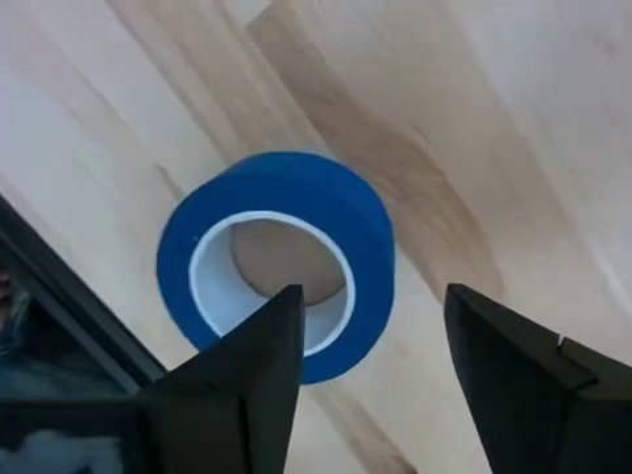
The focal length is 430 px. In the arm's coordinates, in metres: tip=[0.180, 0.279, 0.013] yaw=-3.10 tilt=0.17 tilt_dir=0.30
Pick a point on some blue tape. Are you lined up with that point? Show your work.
Blue tape: at (274, 269)
Going straight down, the gripper lands at: (384, 306)
Offset right in the picture ≈ -0.035 m
Offset up in the picture ≈ -0.002 m
Picture right, in the arm's axes = (cos(yaw), sin(yaw)) = (cos(-3.10), sin(-3.10)) = (-0.999, -0.042)
Picture up, in the arm's axes = (-sin(yaw), cos(yaw)) = (0.042, -0.999)
Move = offset right × picture right + offset up × picture up = -0.035 × (-0.999, -0.042) + (-0.002) × (0.042, -0.999) = (0.035, 0.003) m
New position = tip + move = (0.180, 0.279) + (0.035, 0.003) = (0.215, 0.282) m
Distance to move = √(0.035² + 0.003²) = 0.035 m
Lined up (within 0.02 m)? 0.035 ≥ 0.02, so no
